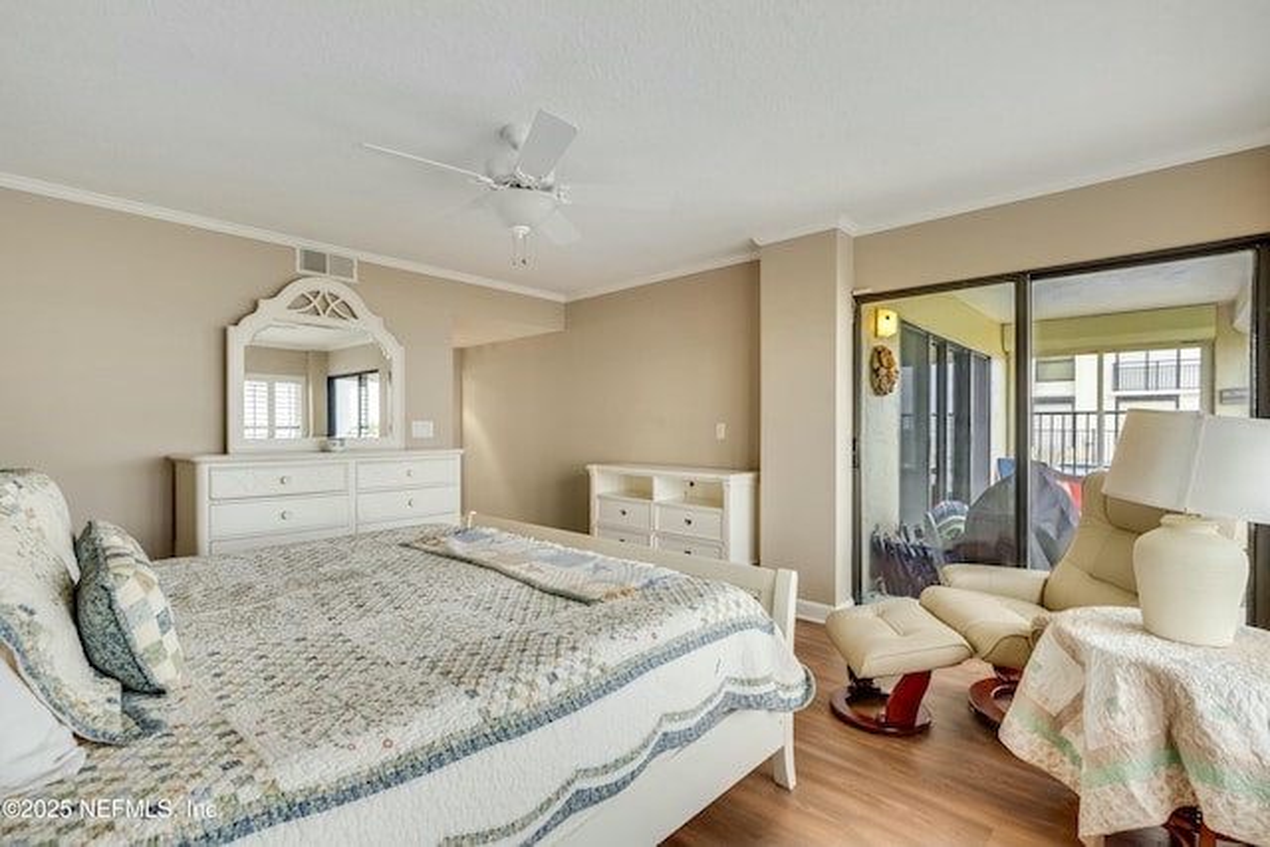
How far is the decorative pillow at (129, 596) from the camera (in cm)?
110.4
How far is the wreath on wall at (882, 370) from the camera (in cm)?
363.9
